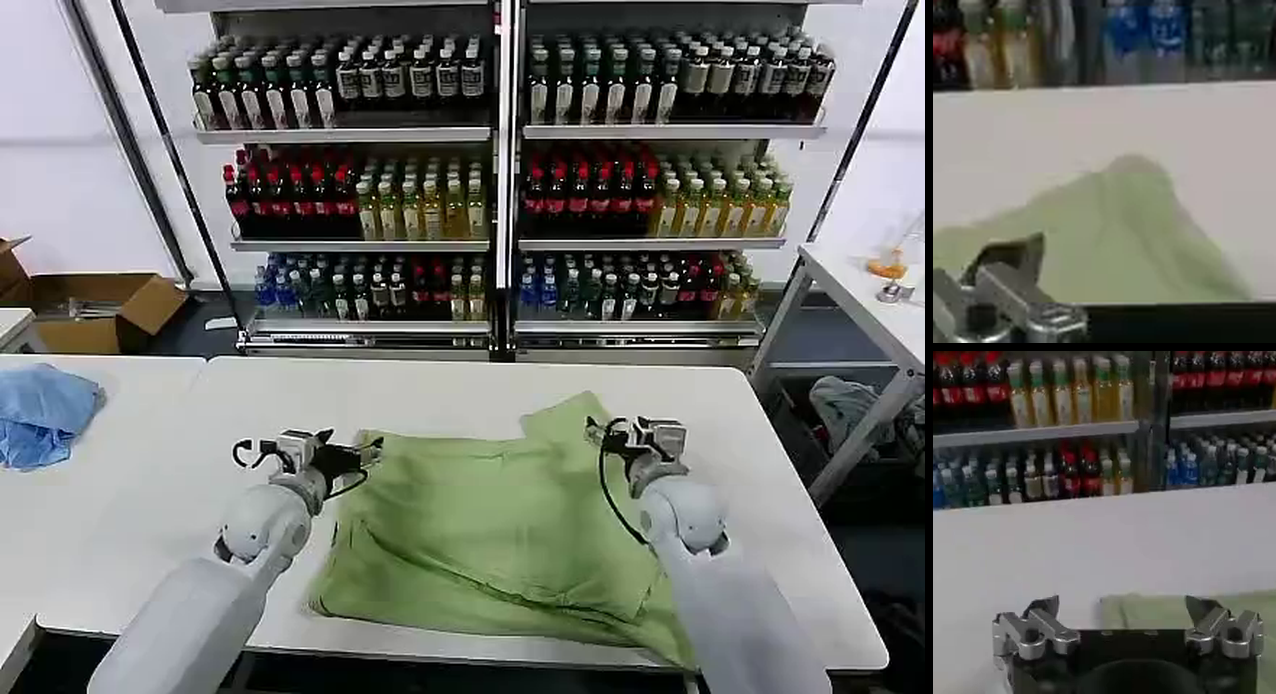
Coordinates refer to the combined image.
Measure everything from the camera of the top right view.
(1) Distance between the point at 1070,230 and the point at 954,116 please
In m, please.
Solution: 0.133
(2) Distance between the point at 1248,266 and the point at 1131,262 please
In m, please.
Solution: 0.051
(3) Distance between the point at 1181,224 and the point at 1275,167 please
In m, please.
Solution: 0.066
